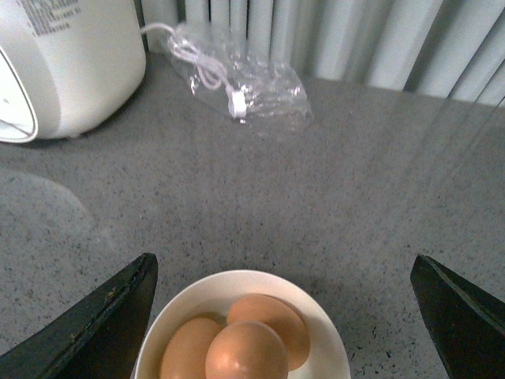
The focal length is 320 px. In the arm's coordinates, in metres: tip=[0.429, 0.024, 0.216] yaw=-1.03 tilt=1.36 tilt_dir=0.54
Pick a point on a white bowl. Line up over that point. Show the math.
White bowl: at (215, 292)
Spot straight below the gripper: (262, 354)
Error right in the picture ≈ -0.029 m
Error up in the picture ≈ 0.050 m
Picture right, in the arm's axes = (cos(yaw), sin(yaw)) = (cos(-1.03), sin(-1.03)) = (0.515, -0.857)
Picture up, in the arm's axes = (-sin(yaw), cos(yaw)) = (0.857, 0.515)
Move = error right · picture right + error up · picture up = -0.029 · (0.515, -0.857) + 0.050 · (0.857, 0.515) = (0.028, 0.051) m
Target = tip + move = (0.429, 0.024) + (0.028, 0.051) = (0.457, 0.075) m
Length of the move = √(0.028² + 0.051²) = 0.058 m
Already lined up (within 0.02 m)? 0.058 ≥ 0.02, so no
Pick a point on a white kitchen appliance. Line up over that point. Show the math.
White kitchen appliance: at (72, 55)
Spot straight below the gripper: (262, 354)
Error right in the picture ≈ -0.176 m
Error up in the picture ≈ 0.237 m
Picture right, in the arm's axes = (cos(yaw), sin(yaw)) = (cos(-1.03), sin(-1.03)) = (0.515, -0.857)
Picture up, in the arm's axes = (-sin(yaw), cos(yaw)) = (0.857, 0.515)
Move = error right · picture right + error up · picture up = -0.176 · (0.515, -0.857) + 0.237 · (0.857, 0.515) = (0.112, 0.273) m
Target = tip + move = (0.429, 0.024) + (0.112, 0.273) = (0.541, 0.297) m
Length of the move = √(0.112² + 0.273²) = 0.295 m
Already lined up (within 0.02 m)? 0.295 ≥ 0.02, so no
